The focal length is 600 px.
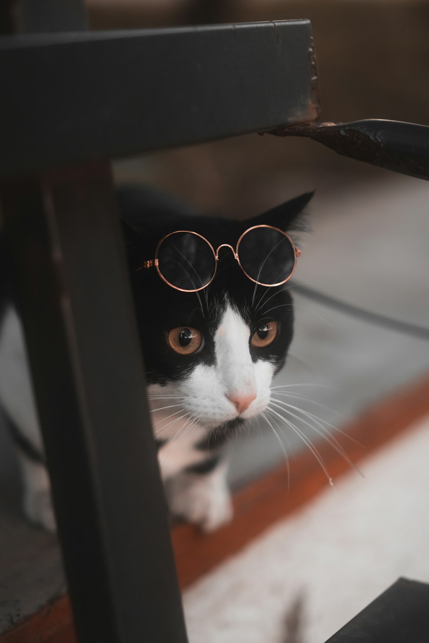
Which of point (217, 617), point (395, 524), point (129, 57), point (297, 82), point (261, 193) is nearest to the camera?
point (129, 57)

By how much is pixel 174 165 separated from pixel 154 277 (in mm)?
2043

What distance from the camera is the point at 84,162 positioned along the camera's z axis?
0.27 m

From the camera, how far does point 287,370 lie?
29.4 inches

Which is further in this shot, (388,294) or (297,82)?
(388,294)

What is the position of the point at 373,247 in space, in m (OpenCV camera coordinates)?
(0.54, -0.25, 2.01)

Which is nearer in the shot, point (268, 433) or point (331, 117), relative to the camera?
point (268, 433)

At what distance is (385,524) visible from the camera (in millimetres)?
862

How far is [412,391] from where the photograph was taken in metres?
1.14

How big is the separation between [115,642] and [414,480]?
29.2 inches

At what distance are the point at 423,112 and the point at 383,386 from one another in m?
2.54

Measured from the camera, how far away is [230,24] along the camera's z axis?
310mm

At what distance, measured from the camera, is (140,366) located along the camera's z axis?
335 millimetres

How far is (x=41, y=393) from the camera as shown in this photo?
327 mm

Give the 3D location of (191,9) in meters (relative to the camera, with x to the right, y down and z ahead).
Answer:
(-0.09, -1.21, 2.29)

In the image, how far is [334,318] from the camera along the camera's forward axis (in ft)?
4.73

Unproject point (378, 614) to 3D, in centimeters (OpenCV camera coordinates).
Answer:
(15, 26, 53)

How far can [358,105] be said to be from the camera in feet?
9.52

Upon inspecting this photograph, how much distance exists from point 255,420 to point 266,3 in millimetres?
2442

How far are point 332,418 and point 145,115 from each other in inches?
31.4

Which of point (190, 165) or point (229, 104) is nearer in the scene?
point (229, 104)

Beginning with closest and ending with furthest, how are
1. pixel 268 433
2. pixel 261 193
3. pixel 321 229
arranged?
pixel 268 433, pixel 321 229, pixel 261 193

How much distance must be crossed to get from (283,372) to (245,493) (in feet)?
0.99
